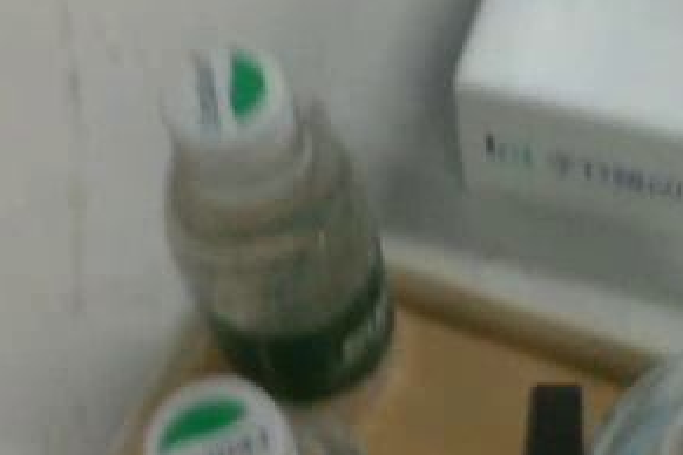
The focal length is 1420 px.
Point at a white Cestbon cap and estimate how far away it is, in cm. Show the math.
Location: (228, 111)
Endpoints: (214, 51), (246, 180)
Apparent size = √((246 − 214)² + (180 − 51)²) = 133 px
Physical size ≈ 3.4 cm
Depth = focal length × physical size / apparent size = 1420 × 3.4 / 133 = 36.3 cm
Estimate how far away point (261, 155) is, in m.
0.365
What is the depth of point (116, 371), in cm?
50.9
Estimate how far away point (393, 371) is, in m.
0.500
